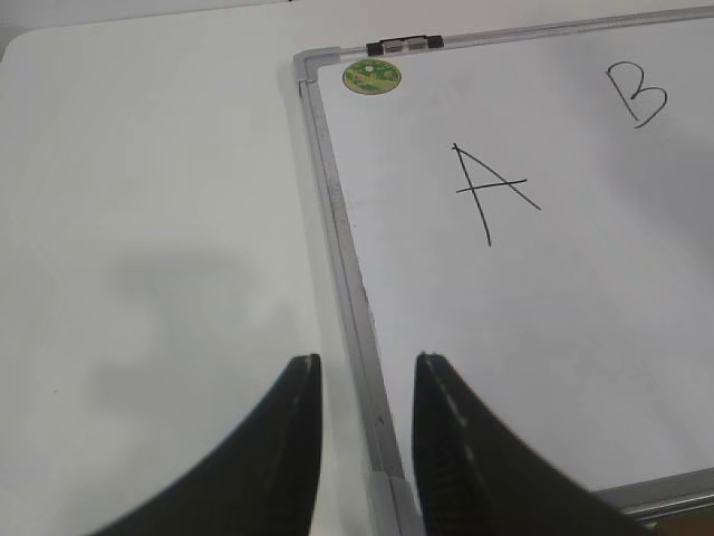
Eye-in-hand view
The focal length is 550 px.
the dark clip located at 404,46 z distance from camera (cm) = 54.3
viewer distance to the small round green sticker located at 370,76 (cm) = 51.8
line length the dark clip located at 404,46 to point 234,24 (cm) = 18.0
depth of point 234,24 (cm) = 57.6
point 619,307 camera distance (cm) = 36.9
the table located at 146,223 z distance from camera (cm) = 41.5
